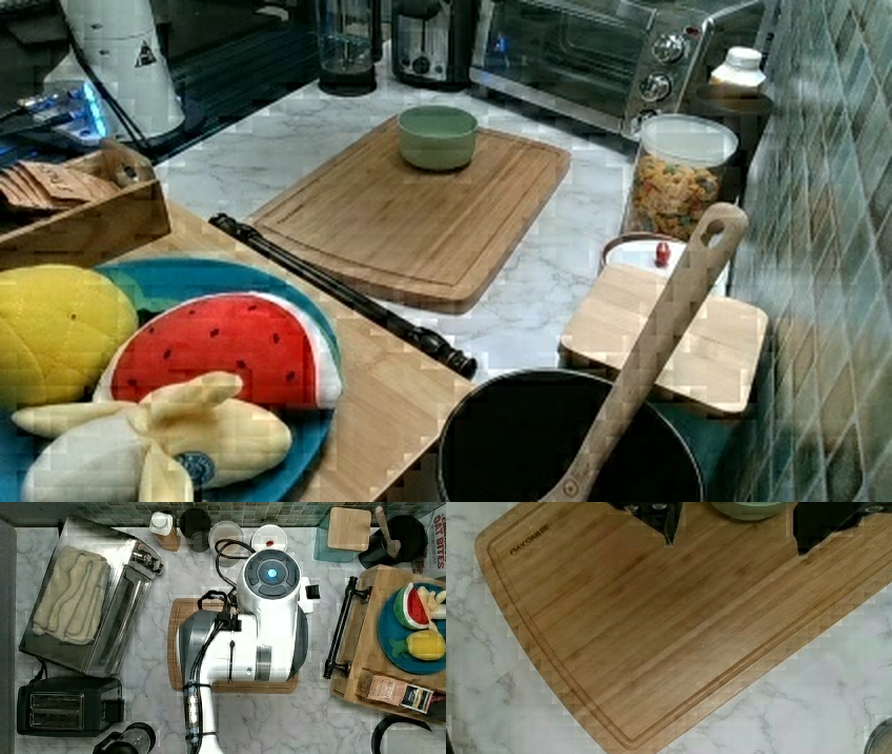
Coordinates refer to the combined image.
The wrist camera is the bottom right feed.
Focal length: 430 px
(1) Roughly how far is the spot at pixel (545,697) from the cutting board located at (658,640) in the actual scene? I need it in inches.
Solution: 5.3 in
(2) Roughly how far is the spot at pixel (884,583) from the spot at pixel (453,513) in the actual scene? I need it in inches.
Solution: 18.2 in
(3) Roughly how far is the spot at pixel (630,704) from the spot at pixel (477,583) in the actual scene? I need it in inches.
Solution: 8.4 in
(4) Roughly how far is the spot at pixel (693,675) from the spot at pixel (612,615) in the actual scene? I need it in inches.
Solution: 4.0 in
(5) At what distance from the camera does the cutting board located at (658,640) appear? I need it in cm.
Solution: 43.5 cm
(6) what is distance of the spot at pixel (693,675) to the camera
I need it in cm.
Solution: 43.0 cm
